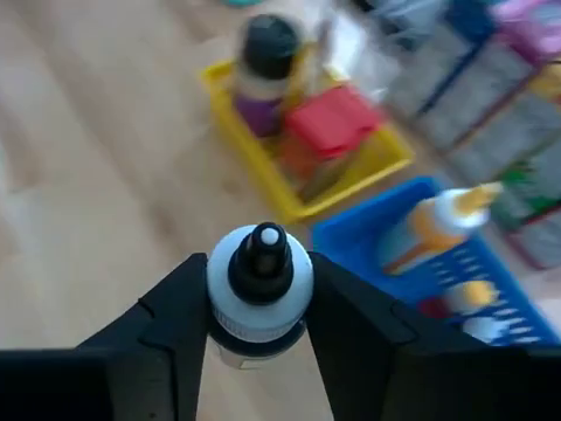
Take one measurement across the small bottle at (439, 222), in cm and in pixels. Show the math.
Real size ≈ 3.5 cm
Opposite edges: (428, 198), (451, 247)
Size in pixels = √((451 - 428)² + (247 - 198)²) = 54 px
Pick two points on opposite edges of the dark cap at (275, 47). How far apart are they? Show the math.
Real size ≈ 3.6 cm
Opposite edges: (244, 40), (296, 53)
Size in pixels = √((296 - 244)² + (53 - 40)²) = 54 px
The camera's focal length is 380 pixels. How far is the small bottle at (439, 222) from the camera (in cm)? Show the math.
Distance = focal length × real size / size in pixels = 380 × 3.5 / 54 = 24.6 cm
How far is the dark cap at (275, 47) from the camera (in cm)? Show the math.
Distance = focal length × real size / size in pixels = 380 × 3.6 / 54 = 25.3 cm
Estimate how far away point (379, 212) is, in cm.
29.5
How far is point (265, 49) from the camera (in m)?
0.253
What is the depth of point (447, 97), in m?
0.333
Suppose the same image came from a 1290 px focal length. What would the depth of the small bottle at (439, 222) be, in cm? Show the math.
Distance = focal length × real size / size in pixels = 1290 × 3.5 / 54 = 83.6 cm
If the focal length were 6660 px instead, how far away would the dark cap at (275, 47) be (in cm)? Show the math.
Distance = focal length × real size / size in pixels = 6660 × 3.6 / 54 = 444.0 cm
